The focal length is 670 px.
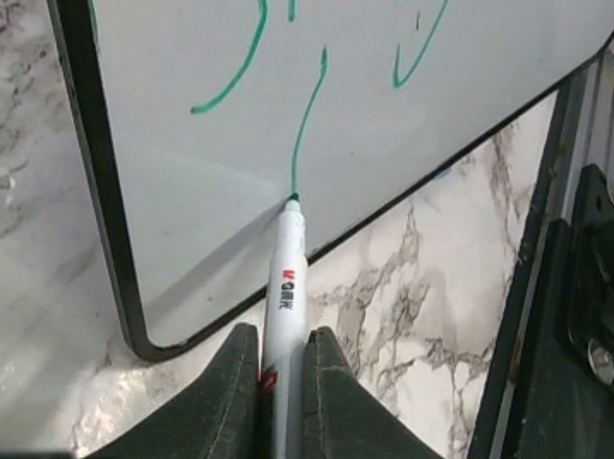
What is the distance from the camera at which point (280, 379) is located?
0.382ft

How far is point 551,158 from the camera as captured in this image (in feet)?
1.640

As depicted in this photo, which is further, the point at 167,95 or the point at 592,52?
the point at 592,52

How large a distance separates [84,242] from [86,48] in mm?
99

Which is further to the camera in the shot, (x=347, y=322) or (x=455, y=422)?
(x=455, y=422)

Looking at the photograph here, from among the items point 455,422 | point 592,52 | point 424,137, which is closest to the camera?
point 424,137

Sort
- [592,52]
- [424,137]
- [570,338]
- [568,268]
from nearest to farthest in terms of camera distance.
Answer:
[424,137]
[592,52]
[570,338]
[568,268]

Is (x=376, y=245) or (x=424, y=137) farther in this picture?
(x=376, y=245)

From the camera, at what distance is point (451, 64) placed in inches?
9.15

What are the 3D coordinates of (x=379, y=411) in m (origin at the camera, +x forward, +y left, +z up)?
(0.099, -0.011, -0.027)

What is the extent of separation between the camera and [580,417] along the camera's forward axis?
380mm

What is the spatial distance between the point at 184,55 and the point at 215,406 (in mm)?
75

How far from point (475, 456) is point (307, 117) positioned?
197mm

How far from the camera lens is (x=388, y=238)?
318mm

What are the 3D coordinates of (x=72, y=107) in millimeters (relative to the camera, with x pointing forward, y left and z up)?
(130, 45, 23)

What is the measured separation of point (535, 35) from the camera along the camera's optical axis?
0.274 m

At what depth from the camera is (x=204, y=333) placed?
0.216 m

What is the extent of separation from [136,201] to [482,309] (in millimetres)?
243

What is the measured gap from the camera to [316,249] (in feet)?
0.782

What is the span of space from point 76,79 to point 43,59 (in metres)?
0.113

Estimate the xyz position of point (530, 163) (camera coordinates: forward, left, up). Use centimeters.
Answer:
(46.9, -15.6, 4.6)

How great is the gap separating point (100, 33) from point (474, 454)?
0.843ft

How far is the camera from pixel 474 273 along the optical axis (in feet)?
1.183
